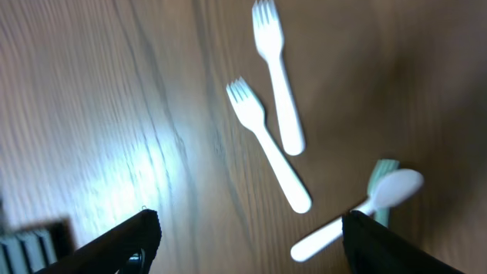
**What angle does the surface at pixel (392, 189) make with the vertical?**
81°

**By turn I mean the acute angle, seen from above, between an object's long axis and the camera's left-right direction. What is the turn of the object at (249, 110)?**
62°

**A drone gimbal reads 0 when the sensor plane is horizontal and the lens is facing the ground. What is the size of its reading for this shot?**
4°

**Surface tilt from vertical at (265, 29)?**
89°

